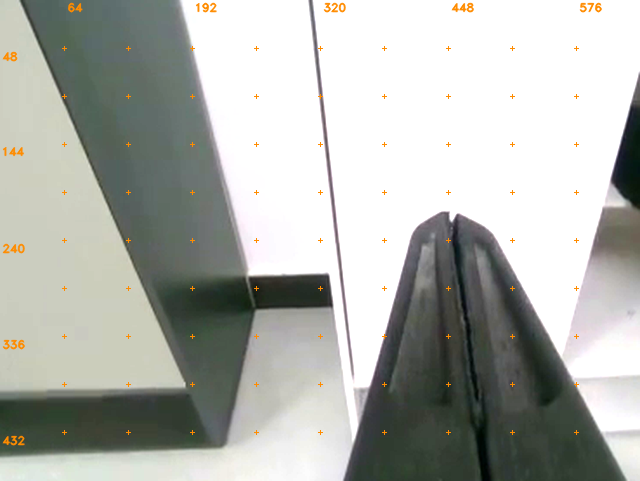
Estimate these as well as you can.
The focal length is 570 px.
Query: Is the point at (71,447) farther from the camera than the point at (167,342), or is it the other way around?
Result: The point at (71,447).
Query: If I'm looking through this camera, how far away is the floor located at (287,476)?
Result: 28.1 inches.
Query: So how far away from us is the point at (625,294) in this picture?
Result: 27.2 inches.
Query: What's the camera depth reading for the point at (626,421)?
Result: 26.3 inches.
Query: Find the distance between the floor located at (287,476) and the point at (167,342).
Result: 9.4 inches.
